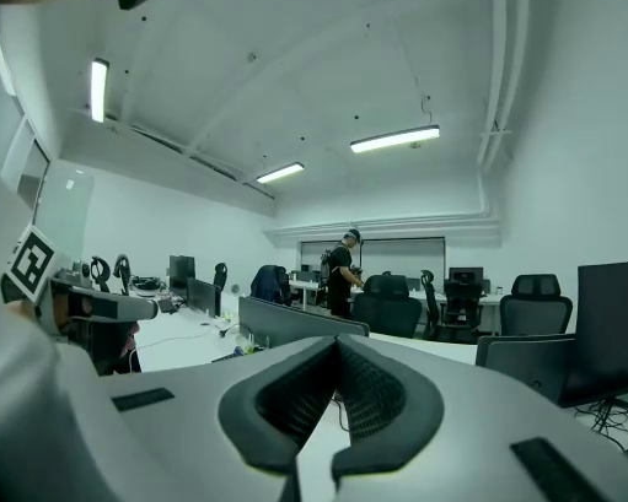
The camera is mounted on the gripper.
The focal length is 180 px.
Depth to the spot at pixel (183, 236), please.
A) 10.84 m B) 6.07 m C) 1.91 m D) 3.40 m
D)
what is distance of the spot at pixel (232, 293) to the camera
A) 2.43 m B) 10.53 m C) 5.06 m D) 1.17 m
A)
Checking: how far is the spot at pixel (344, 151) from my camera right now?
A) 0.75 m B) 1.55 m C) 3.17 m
C)
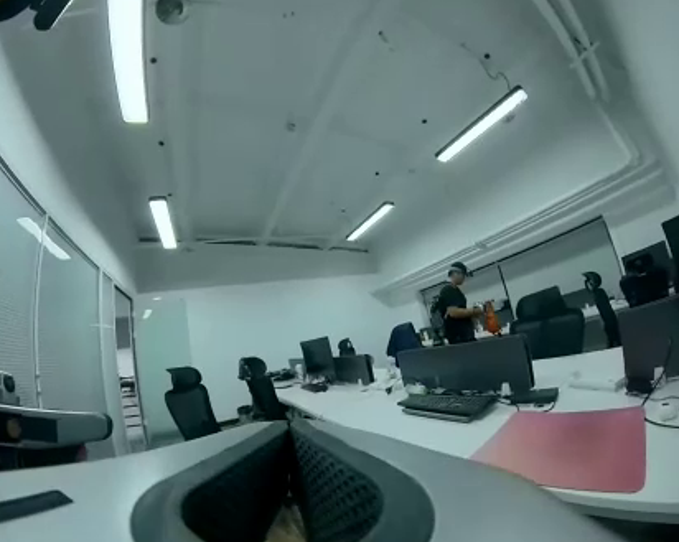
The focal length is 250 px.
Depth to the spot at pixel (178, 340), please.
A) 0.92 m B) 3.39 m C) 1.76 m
B)
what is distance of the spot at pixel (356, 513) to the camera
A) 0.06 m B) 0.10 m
A)
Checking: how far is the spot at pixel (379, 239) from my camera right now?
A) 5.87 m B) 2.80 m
A)
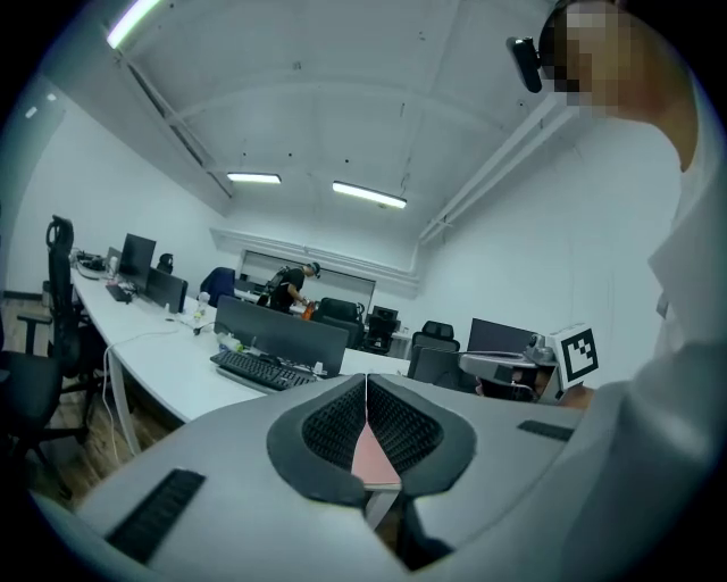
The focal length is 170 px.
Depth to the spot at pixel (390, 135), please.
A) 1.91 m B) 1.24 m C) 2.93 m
A)
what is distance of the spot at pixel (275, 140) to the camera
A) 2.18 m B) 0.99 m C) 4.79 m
A)
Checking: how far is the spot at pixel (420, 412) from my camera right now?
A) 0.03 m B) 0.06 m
B)
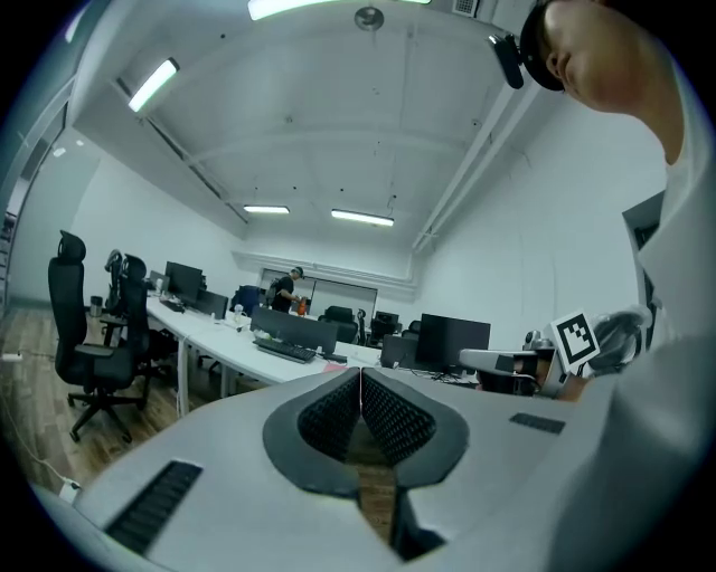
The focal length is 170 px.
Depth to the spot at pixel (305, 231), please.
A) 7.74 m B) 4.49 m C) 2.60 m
B)
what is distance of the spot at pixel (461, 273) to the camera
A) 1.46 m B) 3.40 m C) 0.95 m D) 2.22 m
D)
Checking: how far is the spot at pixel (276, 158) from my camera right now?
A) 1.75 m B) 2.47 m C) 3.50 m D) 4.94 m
B)
